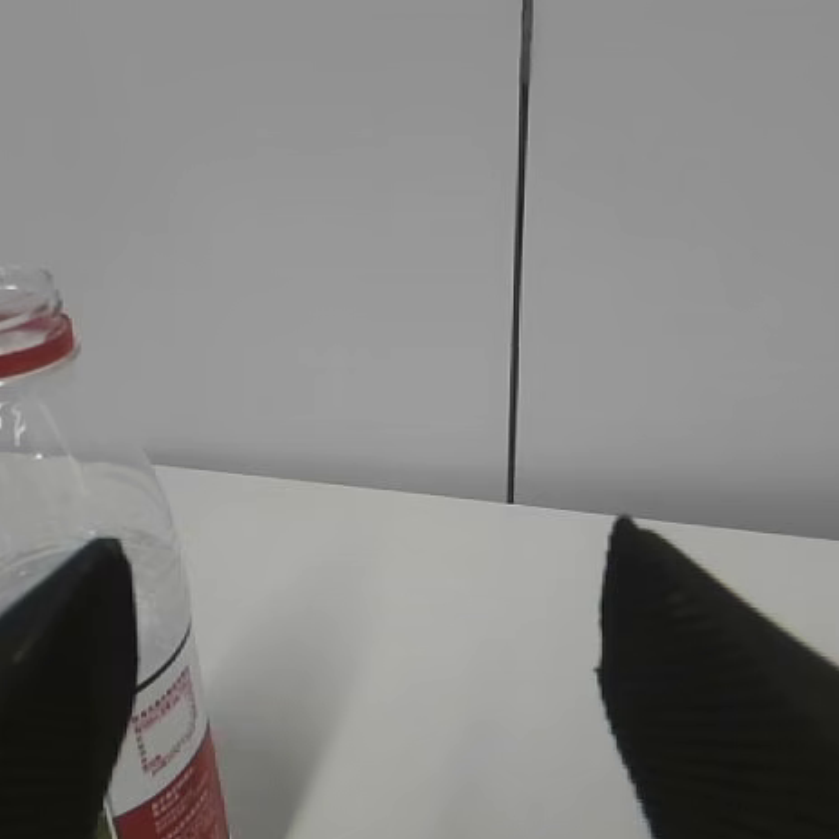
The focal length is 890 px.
Query: Is the target, the bottle near (67, 579), left or right of where the fingers are?
Result: I'm going with left.
